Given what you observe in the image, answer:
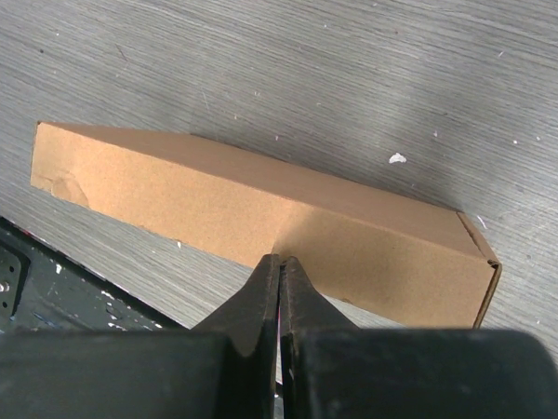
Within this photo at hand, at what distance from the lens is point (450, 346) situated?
3.3 centimetres

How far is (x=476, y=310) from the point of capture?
0.13 m

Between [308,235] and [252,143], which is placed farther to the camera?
[252,143]

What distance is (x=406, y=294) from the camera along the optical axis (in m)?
0.14

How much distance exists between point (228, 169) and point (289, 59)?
12.9cm

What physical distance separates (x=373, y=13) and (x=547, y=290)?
0.20m

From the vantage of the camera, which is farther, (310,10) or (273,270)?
(310,10)

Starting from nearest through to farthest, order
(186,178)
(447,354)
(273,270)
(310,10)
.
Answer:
(447,354) < (273,270) < (186,178) < (310,10)

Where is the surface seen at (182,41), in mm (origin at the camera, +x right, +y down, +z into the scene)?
(-70, -122, 296)

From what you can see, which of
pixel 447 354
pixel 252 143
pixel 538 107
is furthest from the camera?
pixel 252 143

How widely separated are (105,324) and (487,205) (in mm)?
325

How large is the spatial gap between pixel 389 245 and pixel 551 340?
0.594 feet

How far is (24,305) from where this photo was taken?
0.39 meters

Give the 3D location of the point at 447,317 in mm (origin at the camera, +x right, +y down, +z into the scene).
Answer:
(56, 36, 132)

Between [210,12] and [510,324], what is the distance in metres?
0.29

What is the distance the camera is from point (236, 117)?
11.41 inches

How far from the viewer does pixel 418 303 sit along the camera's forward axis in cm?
13.4

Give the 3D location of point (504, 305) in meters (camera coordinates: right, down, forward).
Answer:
(0.142, 0.061, 0.247)

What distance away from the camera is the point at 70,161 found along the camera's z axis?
176 millimetres

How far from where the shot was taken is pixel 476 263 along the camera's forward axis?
12.8 centimetres

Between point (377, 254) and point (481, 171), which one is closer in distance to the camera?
point (377, 254)

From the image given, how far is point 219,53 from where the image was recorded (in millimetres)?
287

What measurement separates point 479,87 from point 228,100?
16.4 cm
